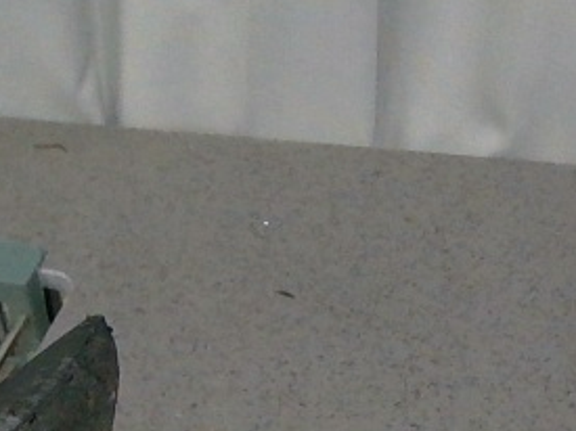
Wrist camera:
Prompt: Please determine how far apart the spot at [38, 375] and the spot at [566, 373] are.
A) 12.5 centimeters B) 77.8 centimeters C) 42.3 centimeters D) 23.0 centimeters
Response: C) 42.3 centimeters

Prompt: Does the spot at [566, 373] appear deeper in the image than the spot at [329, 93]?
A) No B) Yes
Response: A) No

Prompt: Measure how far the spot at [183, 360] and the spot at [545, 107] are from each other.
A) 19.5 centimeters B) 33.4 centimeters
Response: B) 33.4 centimeters

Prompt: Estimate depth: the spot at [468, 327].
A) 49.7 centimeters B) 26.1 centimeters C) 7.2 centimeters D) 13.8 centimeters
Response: A) 49.7 centimeters

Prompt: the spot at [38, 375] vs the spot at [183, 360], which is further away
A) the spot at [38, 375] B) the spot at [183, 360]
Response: B) the spot at [183, 360]

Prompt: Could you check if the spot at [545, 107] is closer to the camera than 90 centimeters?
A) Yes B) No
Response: A) Yes

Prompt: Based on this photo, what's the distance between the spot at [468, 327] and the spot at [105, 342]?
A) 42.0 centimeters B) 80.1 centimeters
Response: A) 42.0 centimeters

